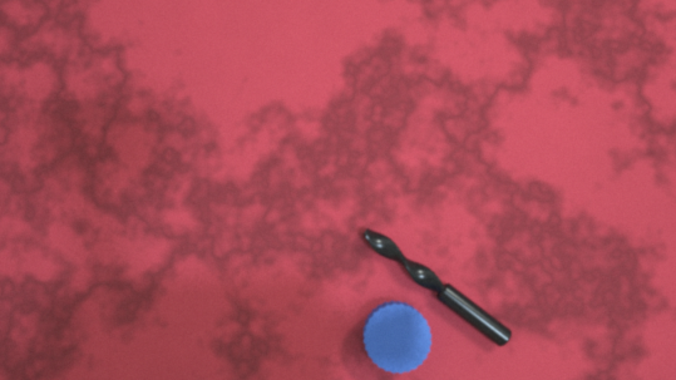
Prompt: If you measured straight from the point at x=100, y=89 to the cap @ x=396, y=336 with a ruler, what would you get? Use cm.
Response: 19.8 centimeters.

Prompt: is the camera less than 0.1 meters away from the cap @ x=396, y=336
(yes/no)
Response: No.

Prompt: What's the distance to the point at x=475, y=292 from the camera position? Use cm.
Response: 26.1 centimeters.

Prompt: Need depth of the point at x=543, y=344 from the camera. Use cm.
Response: 25.8 centimeters.

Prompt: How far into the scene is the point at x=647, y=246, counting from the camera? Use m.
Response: 0.261 meters.

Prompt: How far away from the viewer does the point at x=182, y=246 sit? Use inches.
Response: 10.5 inches.

